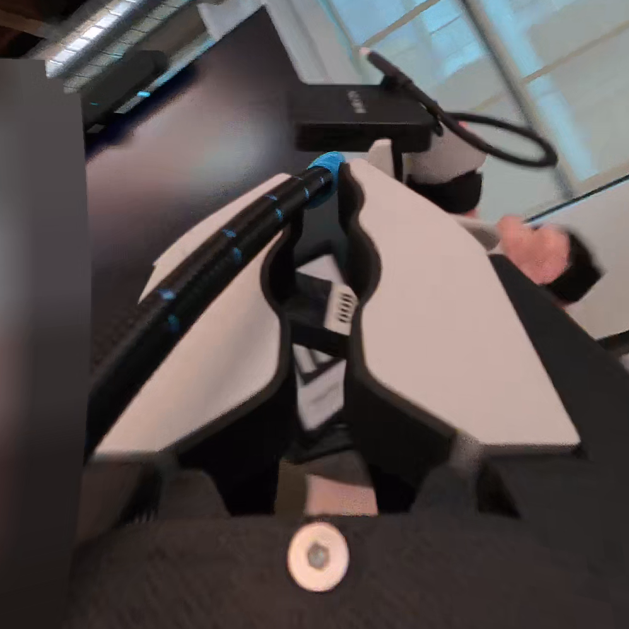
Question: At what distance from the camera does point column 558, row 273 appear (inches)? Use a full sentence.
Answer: From where the picture was taken, point column 558, row 273 is about 10.3 inches away.

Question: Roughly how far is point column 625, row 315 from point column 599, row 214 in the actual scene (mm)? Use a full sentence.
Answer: A string stretched from point column 625, row 315 to point column 599, row 214 would measure 533 millimeters.

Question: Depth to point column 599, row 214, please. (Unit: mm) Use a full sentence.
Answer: The distance between the lens and point column 599, row 214 is 2542 millimeters.

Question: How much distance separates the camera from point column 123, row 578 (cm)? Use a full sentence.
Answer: The distance between the lens and point column 123, row 578 is 5.6 centimeters.

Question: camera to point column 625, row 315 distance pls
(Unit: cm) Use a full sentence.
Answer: From where the picture was taken, point column 625, row 315 is about 263.5 centimeters away.

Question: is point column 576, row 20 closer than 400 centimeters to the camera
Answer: Yep

